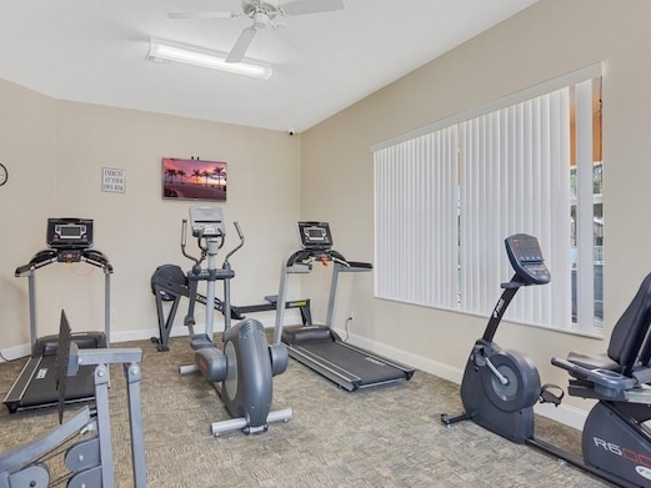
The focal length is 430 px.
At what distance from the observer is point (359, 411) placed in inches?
127

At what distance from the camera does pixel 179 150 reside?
18.9 feet

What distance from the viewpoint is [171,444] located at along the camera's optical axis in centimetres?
268

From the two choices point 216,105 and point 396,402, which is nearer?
point 396,402

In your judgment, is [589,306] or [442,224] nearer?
[589,306]

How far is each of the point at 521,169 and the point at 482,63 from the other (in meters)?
0.98

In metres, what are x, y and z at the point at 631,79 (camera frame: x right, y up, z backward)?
(1.85, 1.00, -2.58)

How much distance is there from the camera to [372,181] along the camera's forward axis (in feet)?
16.2

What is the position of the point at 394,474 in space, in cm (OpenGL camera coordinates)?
(37, -125, -236)

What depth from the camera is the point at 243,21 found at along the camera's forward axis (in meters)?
3.31

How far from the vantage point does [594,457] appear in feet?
7.41

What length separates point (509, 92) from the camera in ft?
10.9

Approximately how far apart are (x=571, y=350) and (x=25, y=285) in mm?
5320

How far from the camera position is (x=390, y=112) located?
461 cm

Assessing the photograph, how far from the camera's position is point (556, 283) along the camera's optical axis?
120 inches

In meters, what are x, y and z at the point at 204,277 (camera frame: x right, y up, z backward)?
(-1.25, -0.34, -4.41)

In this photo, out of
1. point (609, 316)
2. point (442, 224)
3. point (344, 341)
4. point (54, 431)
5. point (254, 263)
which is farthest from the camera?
point (254, 263)

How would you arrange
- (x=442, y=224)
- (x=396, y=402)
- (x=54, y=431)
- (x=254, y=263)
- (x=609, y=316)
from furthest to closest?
(x=254, y=263) > (x=442, y=224) > (x=396, y=402) > (x=609, y=316) > (x=54, y=431)

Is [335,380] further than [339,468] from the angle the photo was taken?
Yes

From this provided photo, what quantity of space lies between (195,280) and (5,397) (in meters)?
1.80

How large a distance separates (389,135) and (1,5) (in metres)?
3.44

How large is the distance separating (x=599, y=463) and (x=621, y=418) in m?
0.30

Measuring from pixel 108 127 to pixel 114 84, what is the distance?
91 cm
